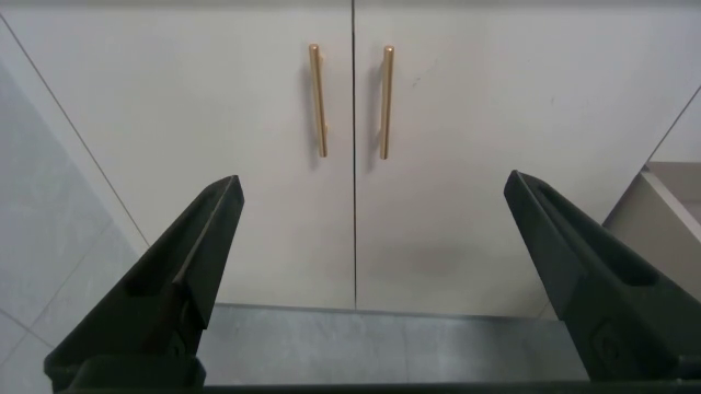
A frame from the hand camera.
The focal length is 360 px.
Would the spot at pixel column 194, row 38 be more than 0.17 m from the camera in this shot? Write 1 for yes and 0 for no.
1
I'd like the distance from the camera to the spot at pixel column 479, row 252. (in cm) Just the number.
59.2
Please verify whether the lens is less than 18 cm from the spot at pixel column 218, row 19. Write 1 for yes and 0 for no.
0
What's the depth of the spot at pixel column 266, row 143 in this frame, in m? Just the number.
0.459
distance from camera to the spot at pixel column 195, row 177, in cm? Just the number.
50.9
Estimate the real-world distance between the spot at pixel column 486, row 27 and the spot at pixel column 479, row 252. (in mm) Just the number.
362
